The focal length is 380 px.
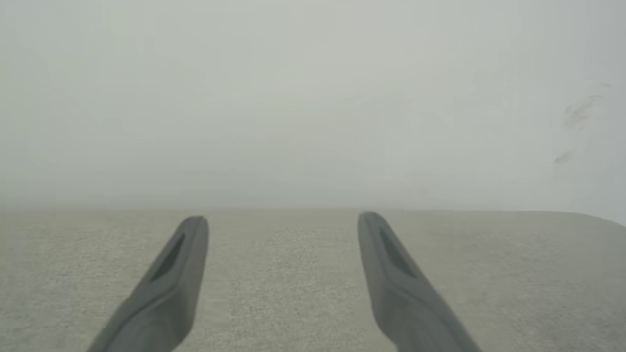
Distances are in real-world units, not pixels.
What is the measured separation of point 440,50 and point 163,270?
1.863 feet

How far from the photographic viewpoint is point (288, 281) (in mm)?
298

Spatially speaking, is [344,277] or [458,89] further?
[458,89]

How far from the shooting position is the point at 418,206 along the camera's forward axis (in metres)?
0.697

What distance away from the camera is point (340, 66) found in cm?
52.9

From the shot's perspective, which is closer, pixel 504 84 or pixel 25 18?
pixel 25 18

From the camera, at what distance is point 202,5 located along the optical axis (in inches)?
17.53

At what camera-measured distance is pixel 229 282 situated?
28.5cm

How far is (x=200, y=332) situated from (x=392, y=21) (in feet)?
1.499

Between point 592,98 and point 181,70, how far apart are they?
708mm

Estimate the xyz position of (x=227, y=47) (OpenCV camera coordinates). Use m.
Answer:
(-0.105, -0.159, 0.475)

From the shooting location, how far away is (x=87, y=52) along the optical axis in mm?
431

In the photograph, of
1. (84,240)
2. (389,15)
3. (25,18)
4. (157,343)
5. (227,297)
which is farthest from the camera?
(389,15)

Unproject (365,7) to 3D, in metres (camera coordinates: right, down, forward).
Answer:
(0.068, -0.218, 0.503)

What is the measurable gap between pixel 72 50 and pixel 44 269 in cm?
27.5

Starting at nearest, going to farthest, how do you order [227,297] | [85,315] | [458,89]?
[85,315] → [227,297] → [458,89]

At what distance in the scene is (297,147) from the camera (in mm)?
567

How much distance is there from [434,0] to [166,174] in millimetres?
437

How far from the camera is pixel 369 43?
527 mm

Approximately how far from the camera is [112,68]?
1.465 ft

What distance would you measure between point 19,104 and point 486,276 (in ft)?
1.781

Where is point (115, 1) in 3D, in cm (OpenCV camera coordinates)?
(-21.8, -19.2, 41.8)
